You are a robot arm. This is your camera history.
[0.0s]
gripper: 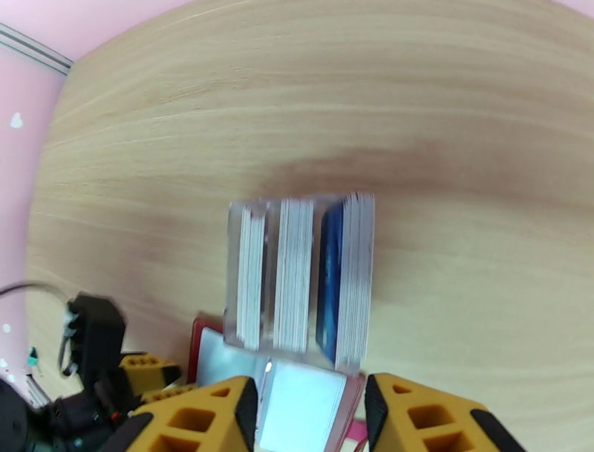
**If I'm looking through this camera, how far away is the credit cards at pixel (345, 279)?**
155 millimetres

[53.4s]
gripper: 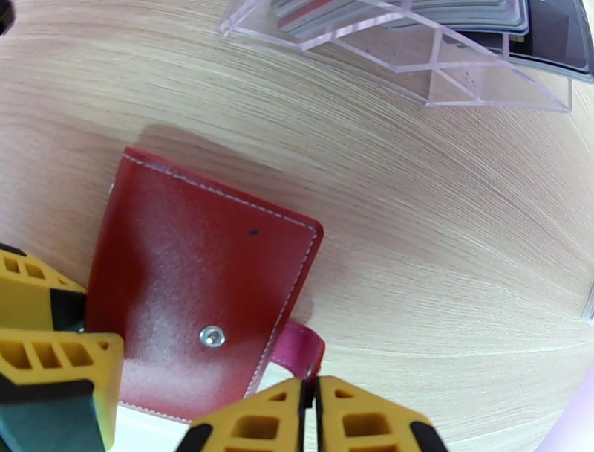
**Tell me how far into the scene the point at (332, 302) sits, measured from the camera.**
131 millimetres

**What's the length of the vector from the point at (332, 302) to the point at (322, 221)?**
35 millimetres

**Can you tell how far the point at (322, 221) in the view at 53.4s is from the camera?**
123 millimetres

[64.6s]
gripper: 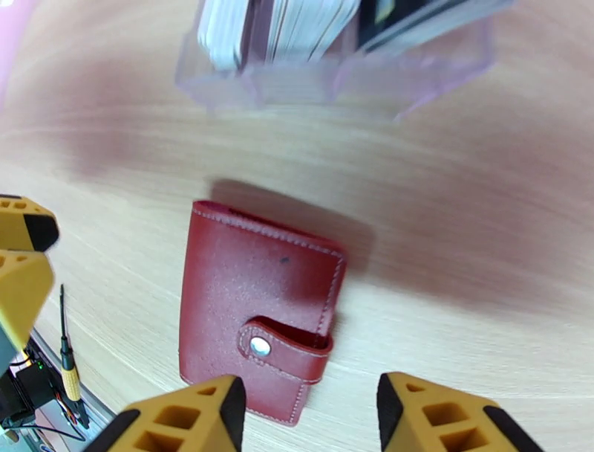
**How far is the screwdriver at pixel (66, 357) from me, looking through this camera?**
234 millimetres

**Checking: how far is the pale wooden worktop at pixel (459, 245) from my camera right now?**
118 millimetres

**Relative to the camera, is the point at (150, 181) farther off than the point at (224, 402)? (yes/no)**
Yes

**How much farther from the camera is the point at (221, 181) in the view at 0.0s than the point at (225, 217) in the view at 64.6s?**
143 millimetres

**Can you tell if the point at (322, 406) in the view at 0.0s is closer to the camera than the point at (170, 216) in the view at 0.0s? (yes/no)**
Yes

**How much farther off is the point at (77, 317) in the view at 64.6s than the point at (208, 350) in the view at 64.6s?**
75 millimetres

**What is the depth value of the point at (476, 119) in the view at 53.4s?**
131 millimetres

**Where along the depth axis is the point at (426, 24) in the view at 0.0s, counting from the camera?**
231 millimetres

